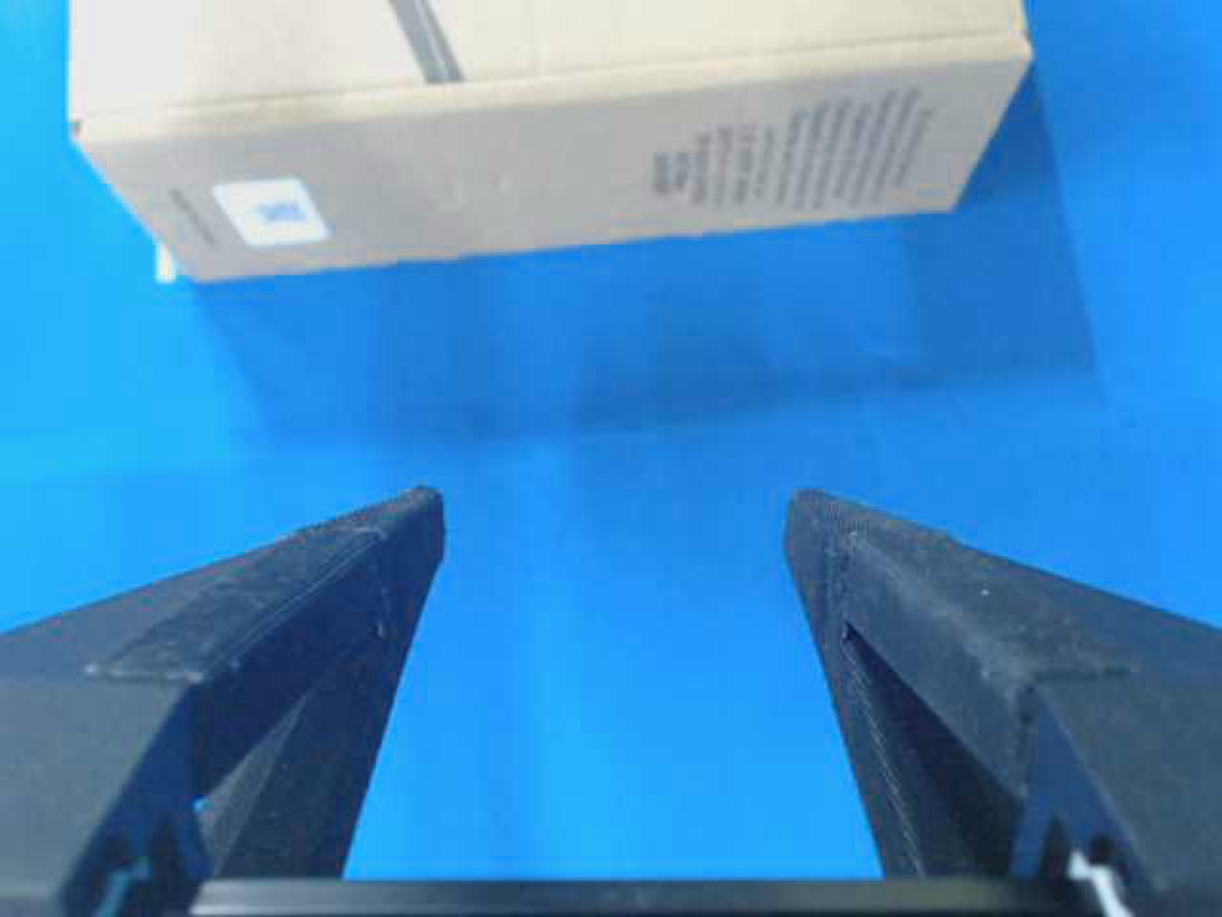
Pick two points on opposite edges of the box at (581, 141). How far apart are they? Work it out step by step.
Physical size ≈ 20.9 cm
Endpoints: (79, 141), (988, 141)
Size in the image = 988 - 79 = 909 px
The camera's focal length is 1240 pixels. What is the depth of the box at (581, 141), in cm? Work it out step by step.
Depth = focal length * physical size / size in the image = 1240 * 20.9 / 909 = 28.5 cm
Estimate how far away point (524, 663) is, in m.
0.303
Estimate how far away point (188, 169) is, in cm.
27.8
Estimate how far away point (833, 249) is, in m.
0.330
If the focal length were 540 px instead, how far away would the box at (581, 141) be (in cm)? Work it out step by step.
Depth = focal length * physical size / size in the image = 540 * 20.9 / 909 = 12.4 cm
